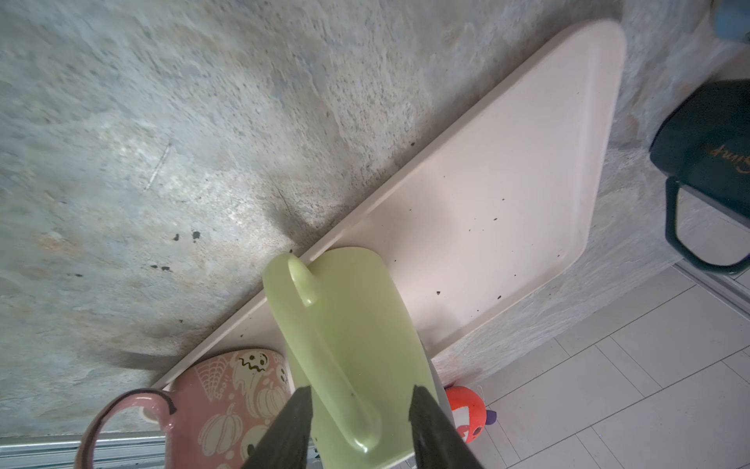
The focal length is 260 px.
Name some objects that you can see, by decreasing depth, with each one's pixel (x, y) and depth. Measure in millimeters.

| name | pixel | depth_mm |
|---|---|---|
| orange toy | [470, 414] | 517 |
| pale pink tray | [493, 209] | 201 |
| pink halloween mug | [215, 414] | 167 |
| light green mug | [349, 332] | 132 |

